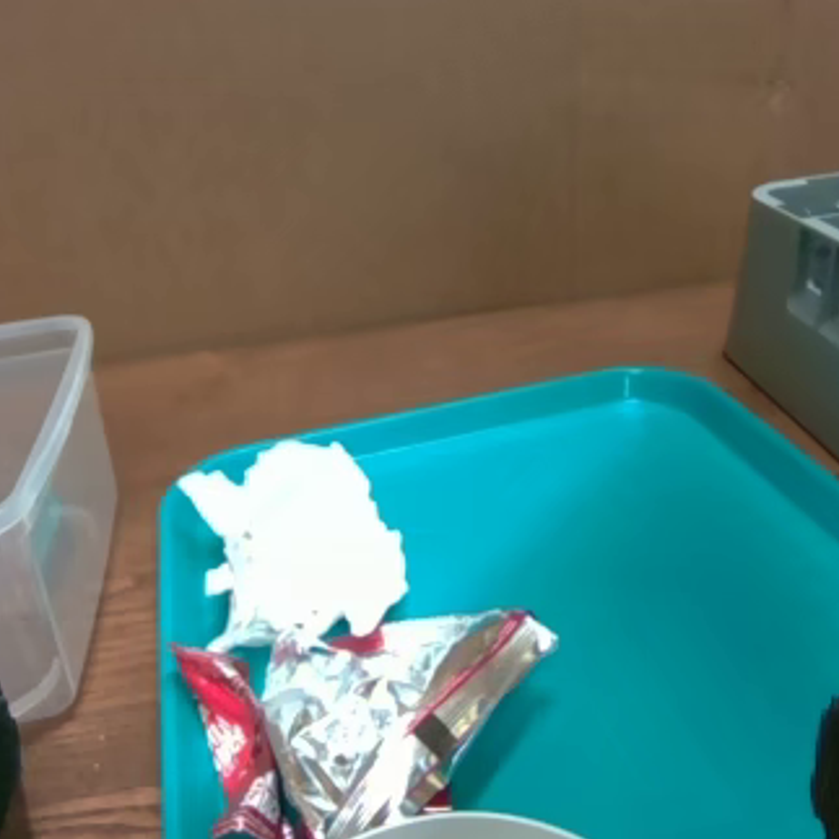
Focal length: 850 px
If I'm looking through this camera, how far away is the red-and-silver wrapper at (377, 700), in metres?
0.276 m.
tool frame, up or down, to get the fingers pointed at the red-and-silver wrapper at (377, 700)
Down.
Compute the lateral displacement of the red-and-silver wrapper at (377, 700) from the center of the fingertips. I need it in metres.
Left 0.013 m.
